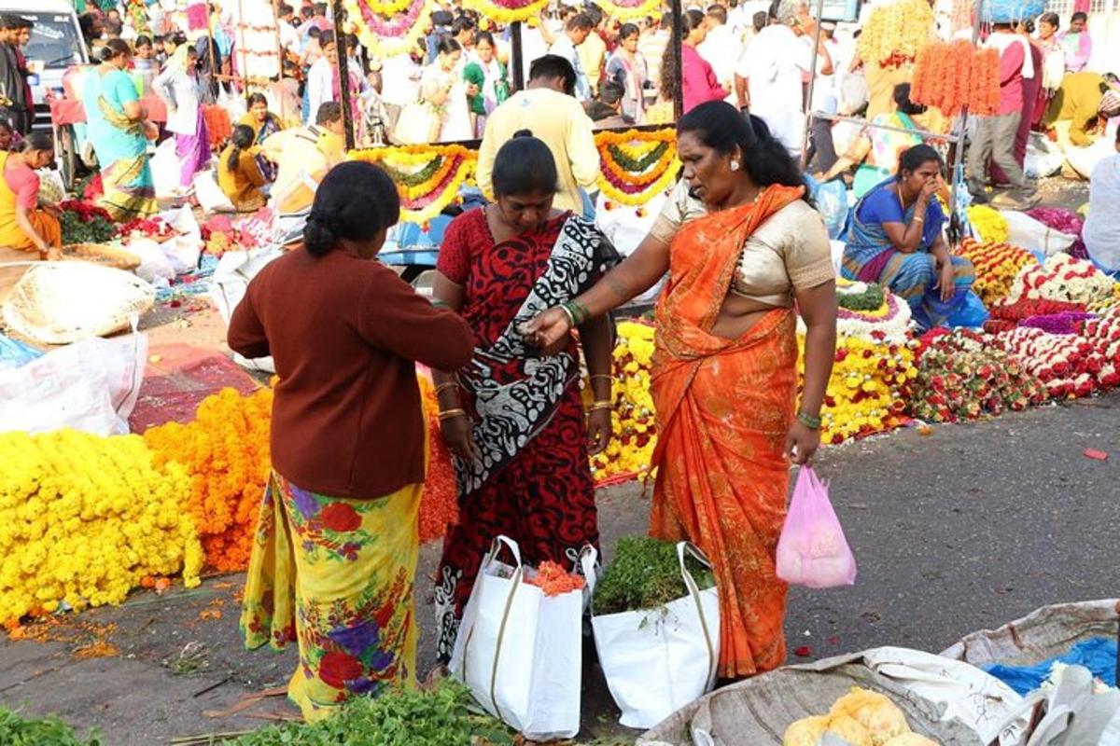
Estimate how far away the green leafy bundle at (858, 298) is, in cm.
660.2
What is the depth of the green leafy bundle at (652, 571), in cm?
358.0
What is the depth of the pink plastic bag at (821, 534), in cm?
345.1
